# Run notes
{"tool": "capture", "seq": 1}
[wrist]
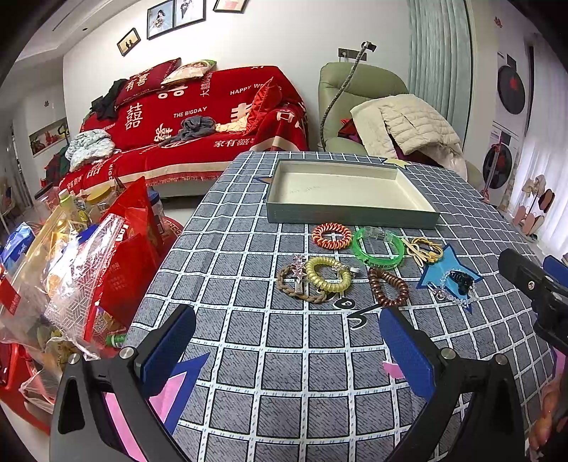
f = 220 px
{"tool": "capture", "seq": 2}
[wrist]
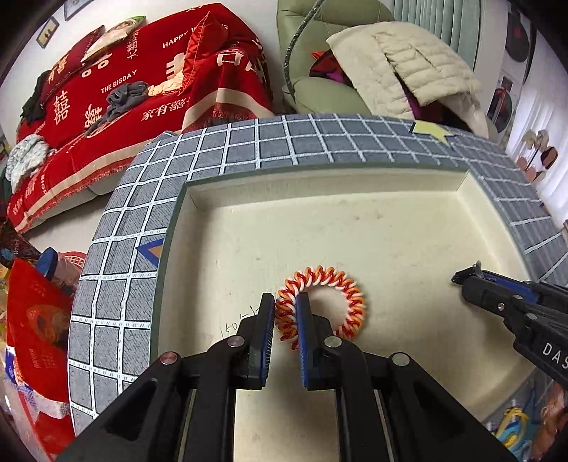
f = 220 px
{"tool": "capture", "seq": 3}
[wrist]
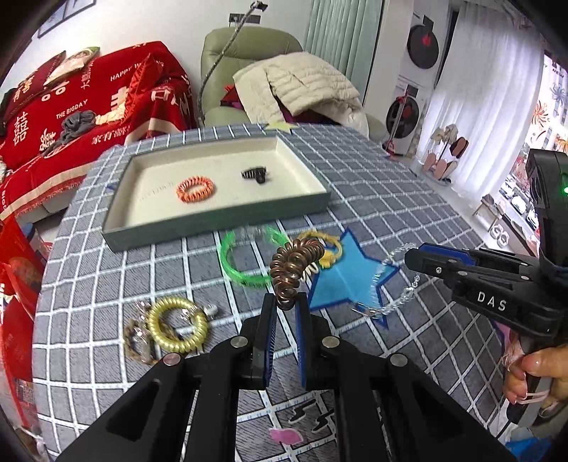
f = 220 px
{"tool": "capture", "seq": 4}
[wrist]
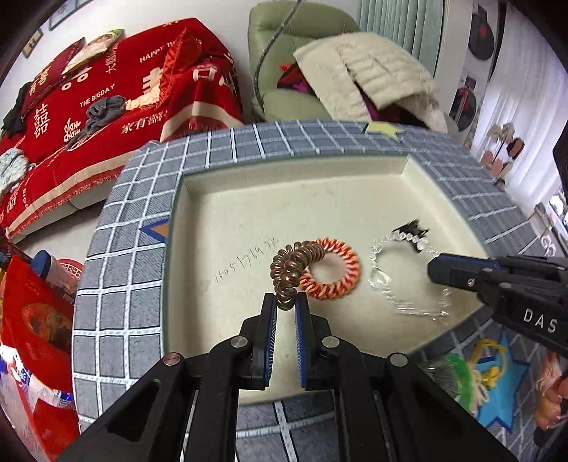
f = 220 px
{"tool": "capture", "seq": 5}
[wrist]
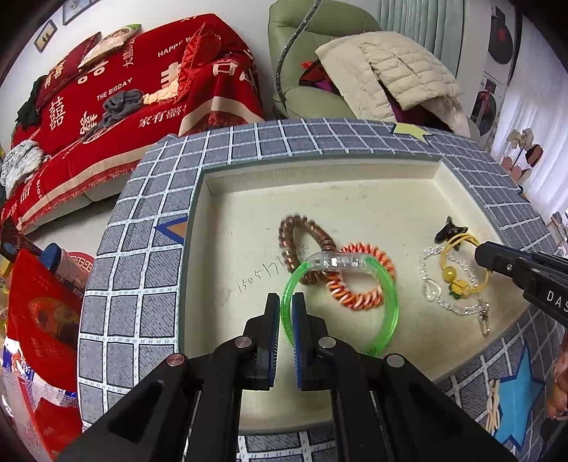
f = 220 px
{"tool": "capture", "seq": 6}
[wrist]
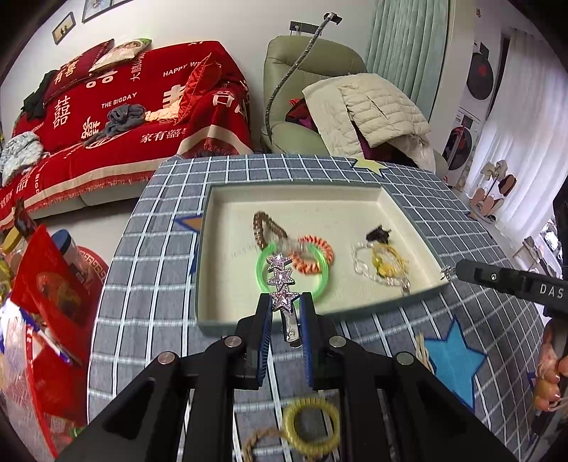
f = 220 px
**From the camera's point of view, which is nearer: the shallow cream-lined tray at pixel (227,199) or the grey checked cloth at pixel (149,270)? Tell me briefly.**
The grey checked cloth.

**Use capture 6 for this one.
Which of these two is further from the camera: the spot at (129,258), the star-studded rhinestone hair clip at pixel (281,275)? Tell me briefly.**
The spot at (129,258) is deeper.

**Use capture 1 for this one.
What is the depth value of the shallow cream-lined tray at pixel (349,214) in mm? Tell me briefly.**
Depth: 313 millimetres.

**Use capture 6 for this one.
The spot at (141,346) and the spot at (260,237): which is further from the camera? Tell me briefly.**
The spot at (260,237) is deeper.

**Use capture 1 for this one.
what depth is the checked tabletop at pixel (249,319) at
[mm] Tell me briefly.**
About 206 millimetres.

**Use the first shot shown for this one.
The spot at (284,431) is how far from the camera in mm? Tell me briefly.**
It's about 122 millimetres away.

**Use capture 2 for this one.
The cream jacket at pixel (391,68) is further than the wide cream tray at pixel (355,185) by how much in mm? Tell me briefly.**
Approximately 209 millimetres.

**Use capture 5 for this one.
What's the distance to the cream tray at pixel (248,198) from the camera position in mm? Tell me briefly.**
Estimated at 210 millimetres.

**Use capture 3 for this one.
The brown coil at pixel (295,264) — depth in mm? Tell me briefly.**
Roughly 131 millimetres.

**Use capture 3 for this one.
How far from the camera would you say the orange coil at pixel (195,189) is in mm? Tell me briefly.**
294 millimetres, roughly.

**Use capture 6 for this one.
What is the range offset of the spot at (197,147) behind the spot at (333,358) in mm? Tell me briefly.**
The spot at (197,147) sits 721 millimetres further back.

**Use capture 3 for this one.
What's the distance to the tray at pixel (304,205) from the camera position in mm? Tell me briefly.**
Close to 272 millimetres.

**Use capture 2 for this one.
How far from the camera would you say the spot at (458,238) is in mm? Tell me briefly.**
158 millimetres from the camera.

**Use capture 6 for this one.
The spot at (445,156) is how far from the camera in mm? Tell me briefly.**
Roughly 1415 millimetres from the viewpoint.

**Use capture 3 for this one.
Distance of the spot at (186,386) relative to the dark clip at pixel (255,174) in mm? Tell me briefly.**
Somewhere around 300 millimetres.

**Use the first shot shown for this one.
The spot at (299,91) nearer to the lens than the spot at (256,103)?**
no

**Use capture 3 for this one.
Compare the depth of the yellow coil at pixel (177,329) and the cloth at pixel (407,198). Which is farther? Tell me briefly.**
Probably the cloth.

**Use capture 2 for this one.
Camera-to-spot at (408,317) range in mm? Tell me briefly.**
125 millimetres, roughly.

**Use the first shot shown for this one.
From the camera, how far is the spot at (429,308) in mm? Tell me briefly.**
205 millimetres or so.

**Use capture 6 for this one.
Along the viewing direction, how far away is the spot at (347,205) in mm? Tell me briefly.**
Close to 351 millimetres.

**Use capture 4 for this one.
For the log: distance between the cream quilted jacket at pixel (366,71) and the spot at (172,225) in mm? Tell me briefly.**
Around 667 millimetres, point to point.

